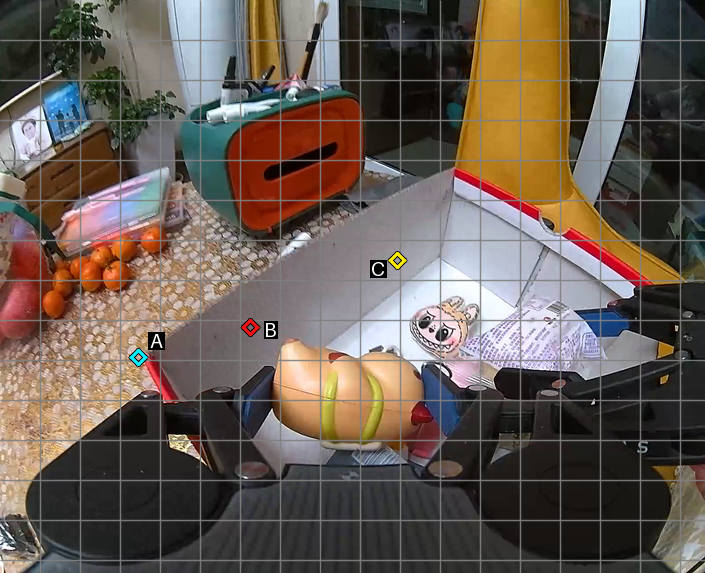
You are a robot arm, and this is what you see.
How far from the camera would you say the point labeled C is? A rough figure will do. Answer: around 11 in
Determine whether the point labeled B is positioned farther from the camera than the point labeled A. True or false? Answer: false
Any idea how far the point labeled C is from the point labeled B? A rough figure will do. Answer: around 6 in
